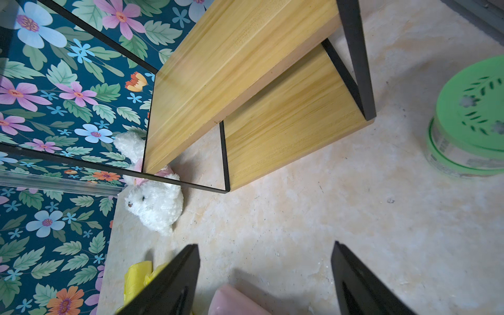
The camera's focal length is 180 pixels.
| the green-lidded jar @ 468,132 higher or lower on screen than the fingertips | higher |
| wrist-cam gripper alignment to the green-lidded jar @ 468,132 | 14.1 cm to the right / 4.4 cm up |
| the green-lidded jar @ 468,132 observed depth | 12.4 cm |
